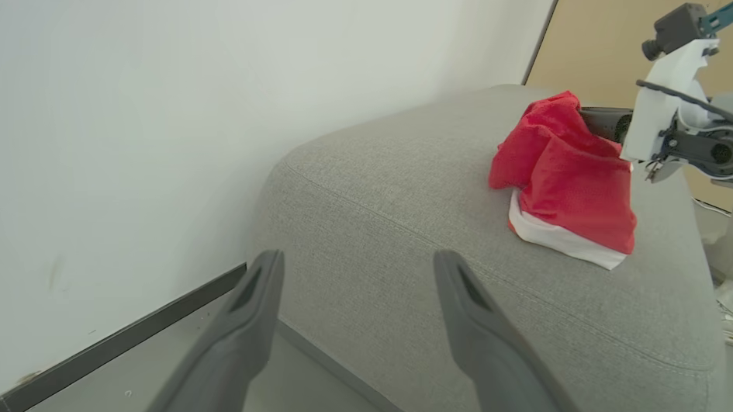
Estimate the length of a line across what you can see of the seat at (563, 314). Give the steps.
Physical size ≈ 47.5 cm
Endpoints: (293, 150), (710, 403)
Apparent size = √((710 - 293)² + (403 - 150)²) = 488 px
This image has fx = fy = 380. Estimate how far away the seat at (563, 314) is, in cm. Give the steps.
Distance = focal length · physical size / apparent size = 380 · 47.5 / 488 = 37.0 cm
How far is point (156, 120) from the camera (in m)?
0.439
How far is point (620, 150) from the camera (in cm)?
33.7
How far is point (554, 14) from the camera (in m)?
1.310
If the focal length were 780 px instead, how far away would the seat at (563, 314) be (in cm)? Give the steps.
Distance = focal length · physical size / apparent size = 780 · 47.5 / 488 = 75.9 cm
